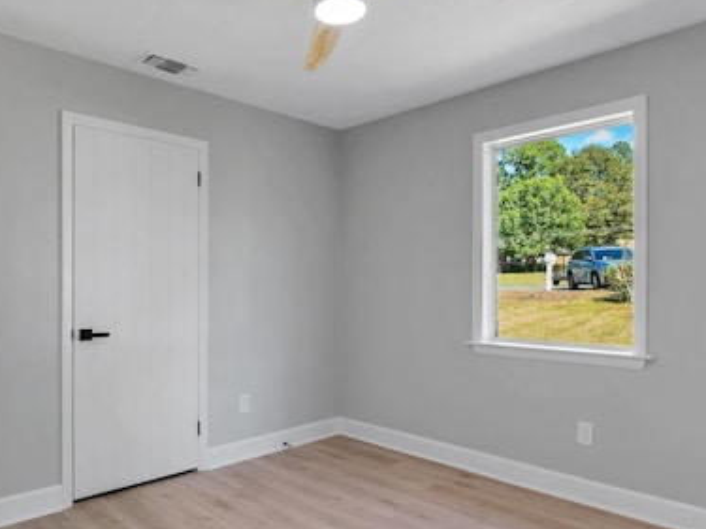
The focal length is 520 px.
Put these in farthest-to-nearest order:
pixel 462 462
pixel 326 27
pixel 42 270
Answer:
pixel 462 462
pixel 42 270
pixel 326 27

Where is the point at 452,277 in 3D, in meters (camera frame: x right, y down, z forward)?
(0.71, 0.11, 3.84)

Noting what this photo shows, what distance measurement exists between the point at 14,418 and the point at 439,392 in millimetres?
2742

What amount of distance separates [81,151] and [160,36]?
81cm

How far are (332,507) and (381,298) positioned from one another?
179 centimetres

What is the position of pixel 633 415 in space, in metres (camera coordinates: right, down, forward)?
(1.55, 0.85, 2.97)

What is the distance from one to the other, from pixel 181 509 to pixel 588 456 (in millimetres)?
2394

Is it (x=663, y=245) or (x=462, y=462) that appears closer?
(x=663, y=245)

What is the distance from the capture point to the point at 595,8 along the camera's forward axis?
2.71 metres

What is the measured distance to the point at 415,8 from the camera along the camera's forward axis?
2652 millimetres

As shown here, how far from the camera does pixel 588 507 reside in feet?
9.93

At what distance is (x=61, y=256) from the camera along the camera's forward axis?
2916mm

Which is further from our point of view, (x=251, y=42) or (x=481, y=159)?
(x=481, y=159)

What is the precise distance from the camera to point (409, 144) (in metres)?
4.16

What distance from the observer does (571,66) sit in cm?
333

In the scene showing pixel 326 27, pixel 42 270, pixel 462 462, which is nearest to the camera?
pixel 326 27

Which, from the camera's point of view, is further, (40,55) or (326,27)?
(40,55)

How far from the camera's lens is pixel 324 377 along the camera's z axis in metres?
4.45

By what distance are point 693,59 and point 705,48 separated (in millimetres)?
63

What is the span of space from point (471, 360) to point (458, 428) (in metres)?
0.50

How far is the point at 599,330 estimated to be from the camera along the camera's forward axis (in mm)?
3227

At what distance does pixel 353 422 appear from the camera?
4385 mm

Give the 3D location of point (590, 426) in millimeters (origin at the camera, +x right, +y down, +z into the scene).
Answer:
(1380, 962, 3107)
